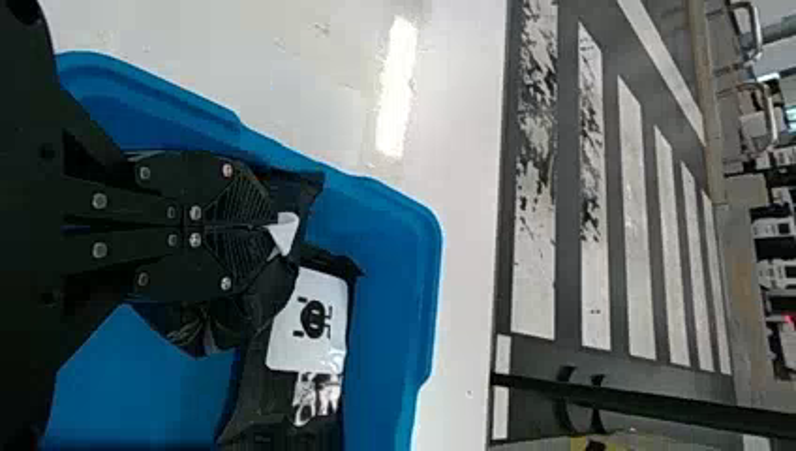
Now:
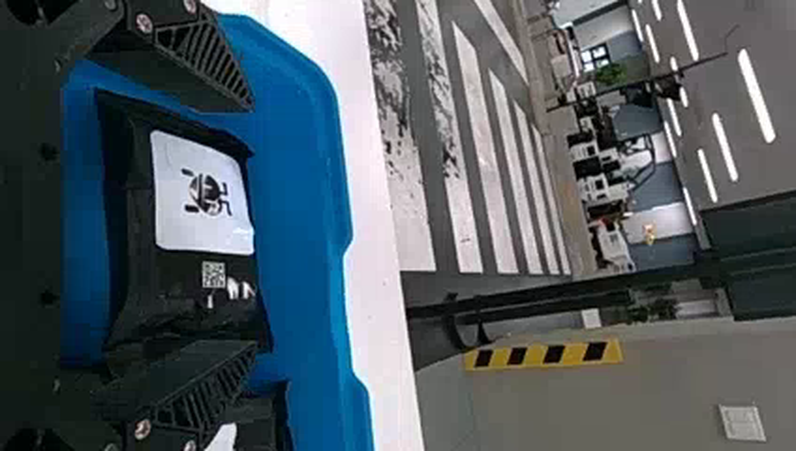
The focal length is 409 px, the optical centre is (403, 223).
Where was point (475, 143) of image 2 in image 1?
[625, 208]
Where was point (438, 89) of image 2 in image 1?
[589, 146]
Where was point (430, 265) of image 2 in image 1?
[549, 333]
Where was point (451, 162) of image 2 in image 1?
[591, 224]
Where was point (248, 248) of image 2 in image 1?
[338, 368]
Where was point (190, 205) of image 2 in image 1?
[298, 331]
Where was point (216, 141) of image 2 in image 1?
[333, 267]
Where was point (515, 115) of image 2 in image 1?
[680, 179]
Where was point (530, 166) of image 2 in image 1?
[692, 239]
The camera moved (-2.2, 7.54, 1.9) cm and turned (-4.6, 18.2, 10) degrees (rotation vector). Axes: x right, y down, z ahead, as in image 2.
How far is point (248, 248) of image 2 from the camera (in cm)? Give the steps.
Match in image 1: (338, 368)
Lens distortion: small
Corrected for the turn = (338, 368) rotated by (4.6, -18.2, -10) degrees = (224, 365)
Disparity in y = 365 − 248 = 117 px
Pixels from centre = 365 − 223 = 142 px
Depth = (focal length × move down − pixels from centre × move ahead) ÷ disparity = (409 × 7.54 − 142 × 1.9) ÷ 117 = (3083.86 − 269.8) ÷ 117 = 2814.06 ÷ 117 = 24.1 cm
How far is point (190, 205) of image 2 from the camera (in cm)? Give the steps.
Match in image 1: (298, 331)
Lens distortion: small
Corrected for the turn = (298, 331) rotated by (4.6, -18.2, -10) degrees = (168, 339)
Disparity in y = 339 − 205 = 134 px
Pixels from centre = 339 − 223 = 116 px
Depth = (focal length × move down − pixels from centre × move ahead) ÷ disparity = (409 × 7.54 − 116 × 1.9) ÷ 134 = (3083.86 − 220.4) ÷ 134 = 2863.46 ÷ 134 = 21.4 cm
